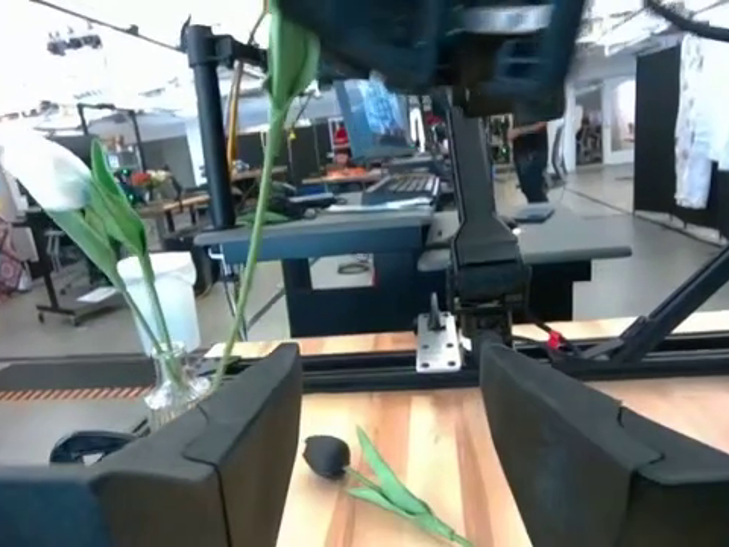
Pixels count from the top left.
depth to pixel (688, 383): 50.6 cm
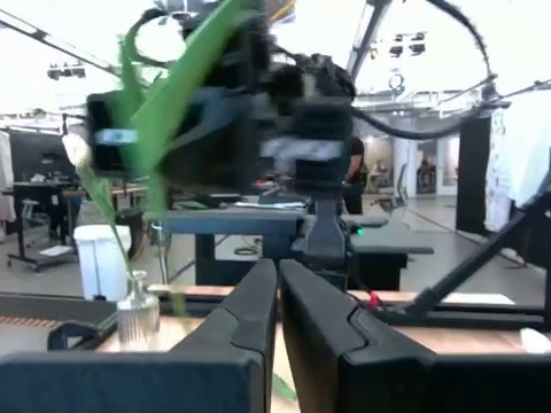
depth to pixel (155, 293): 73.9 cm
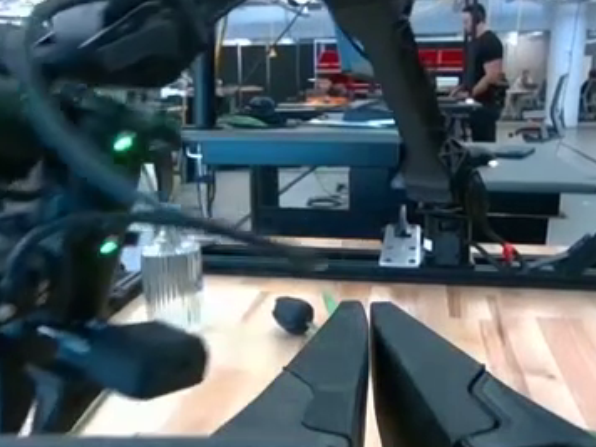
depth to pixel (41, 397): 30.3 cm
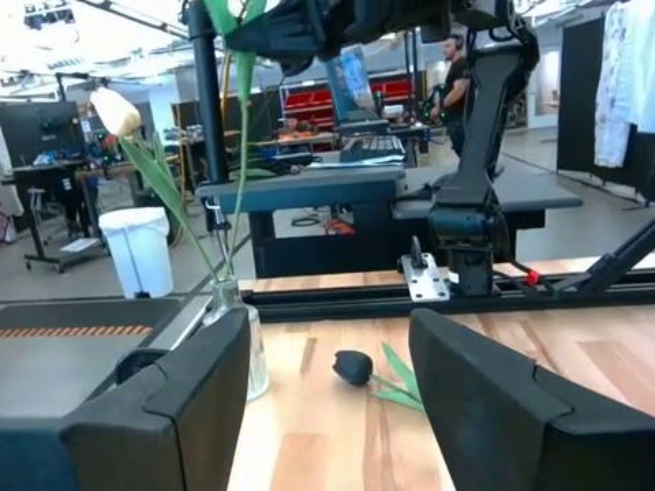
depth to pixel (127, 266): 294.4 cm
